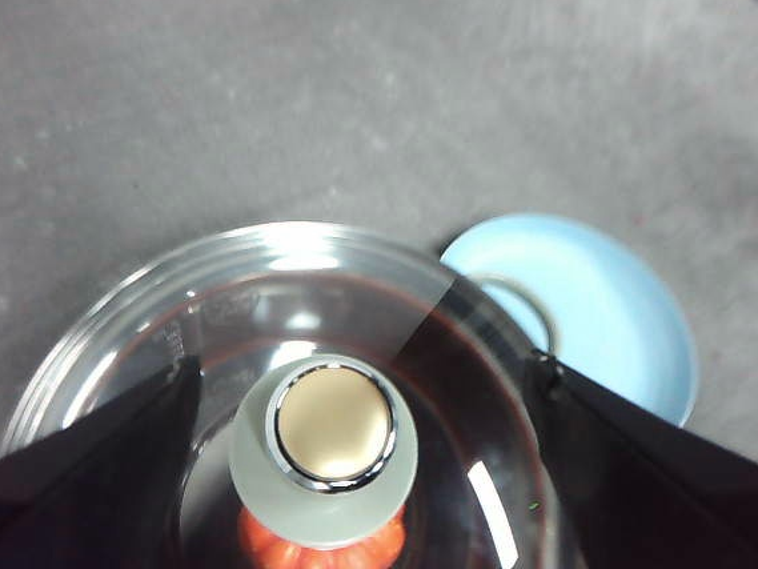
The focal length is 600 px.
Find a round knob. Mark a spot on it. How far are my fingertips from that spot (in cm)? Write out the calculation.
Where the fingertips would meet: at (364, 372), depth ≈ 13.3 cm
Round knob: at (331, 427), depth ≈ 20.6 cm
Ahead = object depth − fingertip depth = 20.6 − 13.3 = 7.3 cm
Right of the fingertips ≈ -1.1 cm
Down from the fingertips ≈ 3.3 cm
Distance = √(ahead² + right² + down²) = √(7.3² + (-1.1)² + 3.3²) = 8.1 cm
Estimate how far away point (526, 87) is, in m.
0.62
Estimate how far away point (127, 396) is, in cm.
10.7
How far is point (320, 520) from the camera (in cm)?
21.3
